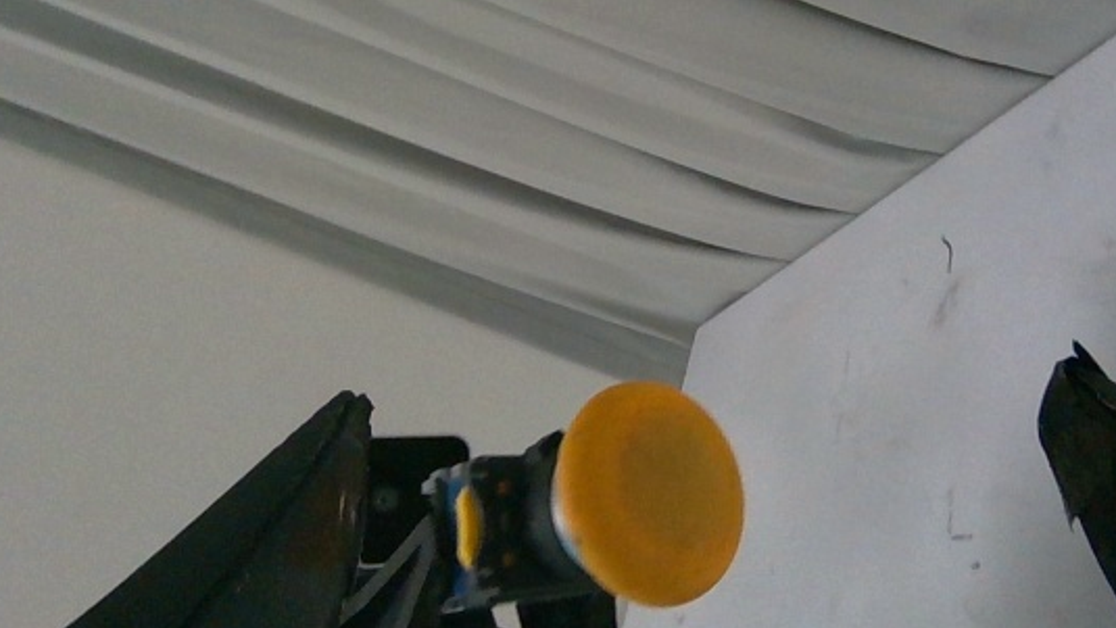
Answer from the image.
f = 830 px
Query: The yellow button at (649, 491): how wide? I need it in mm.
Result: approximately 37 mm
